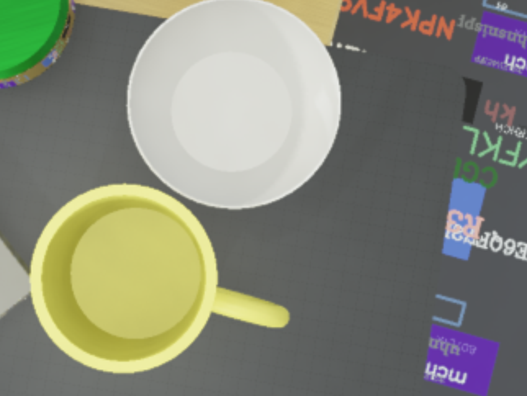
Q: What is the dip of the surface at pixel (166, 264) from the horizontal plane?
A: 0°
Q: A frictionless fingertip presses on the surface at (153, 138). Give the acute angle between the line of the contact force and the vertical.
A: 60°
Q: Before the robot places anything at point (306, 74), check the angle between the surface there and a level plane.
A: 57°
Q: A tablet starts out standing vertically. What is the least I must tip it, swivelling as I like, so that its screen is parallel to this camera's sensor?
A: 86°
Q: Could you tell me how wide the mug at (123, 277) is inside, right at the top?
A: 74 millimetres
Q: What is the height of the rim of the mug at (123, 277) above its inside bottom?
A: 97 millimetres
